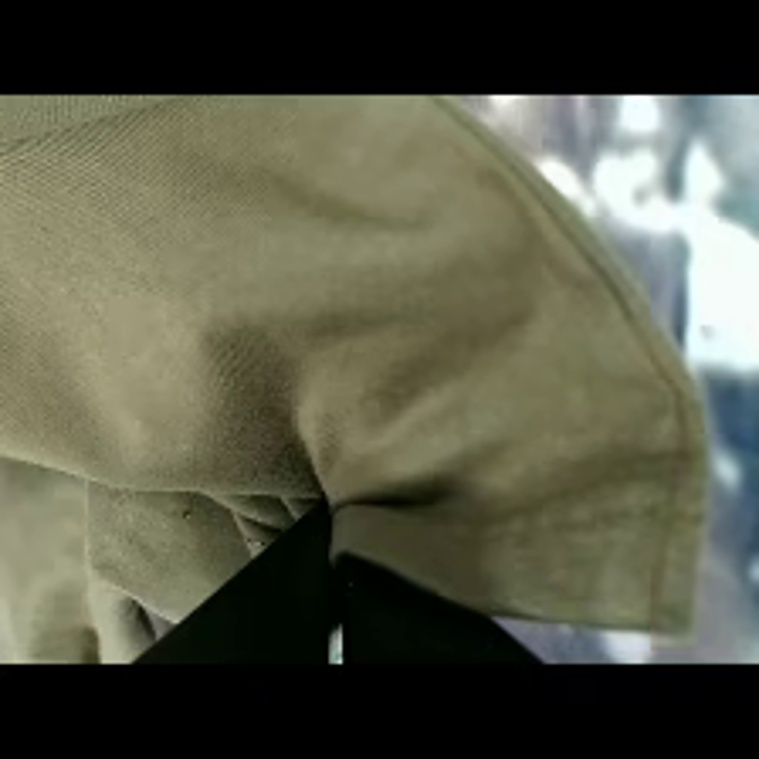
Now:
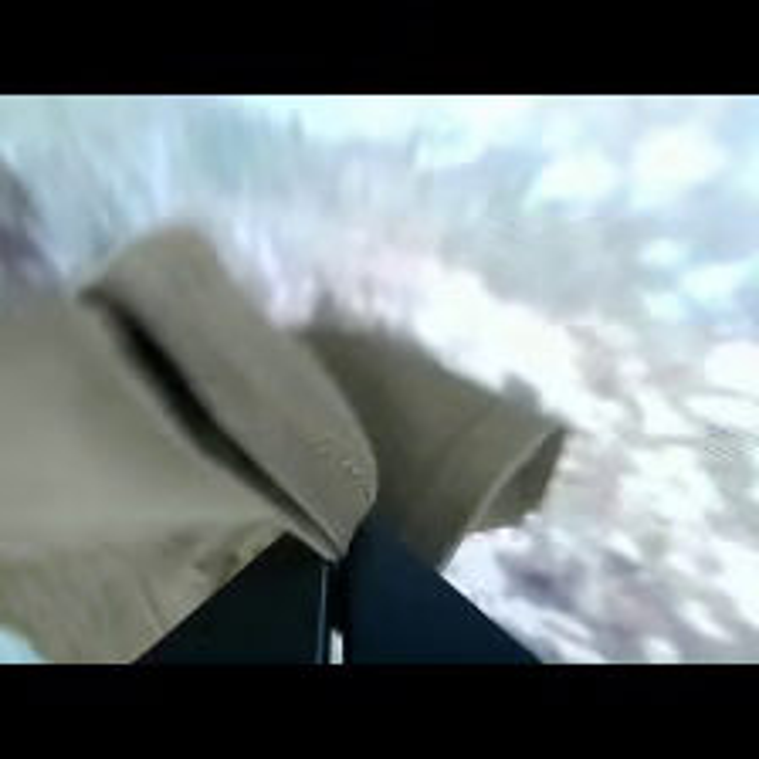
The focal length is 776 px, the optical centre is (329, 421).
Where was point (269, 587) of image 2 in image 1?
on the gripper
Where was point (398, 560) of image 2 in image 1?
on the gripper
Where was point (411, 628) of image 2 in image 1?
on the gripper
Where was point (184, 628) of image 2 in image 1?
on the gripper
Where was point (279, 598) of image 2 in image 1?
on the gripper
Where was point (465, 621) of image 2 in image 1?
on the gripper
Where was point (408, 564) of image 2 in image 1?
on the gripper
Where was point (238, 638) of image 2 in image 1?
on the gripper
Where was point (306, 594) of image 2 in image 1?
on the gripper
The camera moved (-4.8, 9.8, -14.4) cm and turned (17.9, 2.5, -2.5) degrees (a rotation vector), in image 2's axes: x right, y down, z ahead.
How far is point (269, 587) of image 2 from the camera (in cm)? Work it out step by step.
In image 1: it moves with the camera, so can't triangulate
Depth by eye ≈ 14.5 cm
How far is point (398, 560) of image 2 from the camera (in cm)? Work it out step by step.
In image 1: it moves with the camera, so can't triangulate
Depth by eye ≈ 15.8 cm
